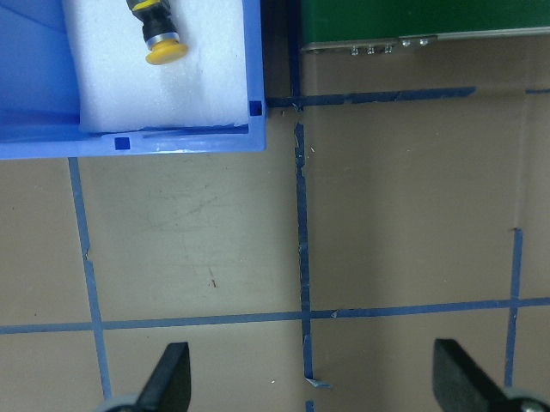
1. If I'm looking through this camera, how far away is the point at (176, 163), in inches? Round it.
The point at (176, 163) sits about 17 in away.
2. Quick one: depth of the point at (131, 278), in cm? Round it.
Estimated at 45 cm.
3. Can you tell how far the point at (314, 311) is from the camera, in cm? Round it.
46 cm or so.
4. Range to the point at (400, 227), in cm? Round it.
The camera is 44 cm from the point at (400, 227).
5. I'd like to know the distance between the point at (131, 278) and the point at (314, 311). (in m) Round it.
About 0.21 m, straight-line.
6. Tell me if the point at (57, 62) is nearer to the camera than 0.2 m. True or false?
false
